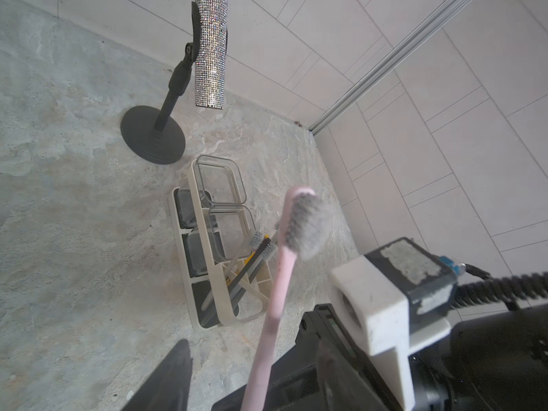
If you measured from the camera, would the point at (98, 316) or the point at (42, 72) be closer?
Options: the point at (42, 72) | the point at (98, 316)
the point at (98, 316)
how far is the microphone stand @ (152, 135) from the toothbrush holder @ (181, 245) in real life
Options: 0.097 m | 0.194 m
0.194 m
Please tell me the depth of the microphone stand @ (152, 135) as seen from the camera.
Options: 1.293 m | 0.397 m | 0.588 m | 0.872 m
0.397 m
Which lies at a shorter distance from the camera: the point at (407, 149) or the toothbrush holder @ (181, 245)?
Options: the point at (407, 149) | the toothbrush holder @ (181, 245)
the toothbrush holder @ (181, 245)
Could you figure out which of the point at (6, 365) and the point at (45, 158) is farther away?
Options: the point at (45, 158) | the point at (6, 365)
the point at (45, 158)
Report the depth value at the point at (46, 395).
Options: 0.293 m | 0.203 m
0.203 m
